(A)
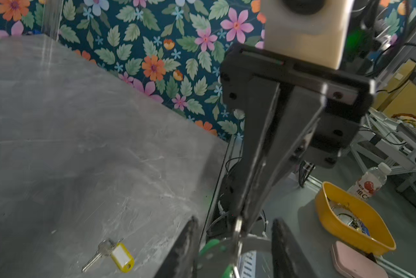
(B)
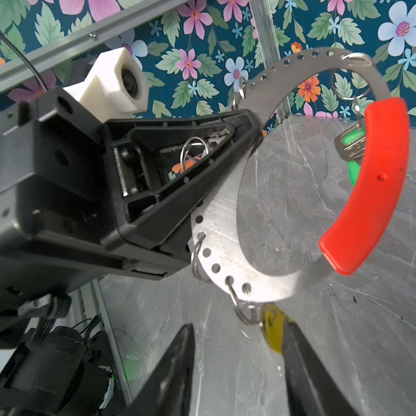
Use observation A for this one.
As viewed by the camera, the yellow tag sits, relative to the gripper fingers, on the left.
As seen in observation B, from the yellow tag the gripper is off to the left.
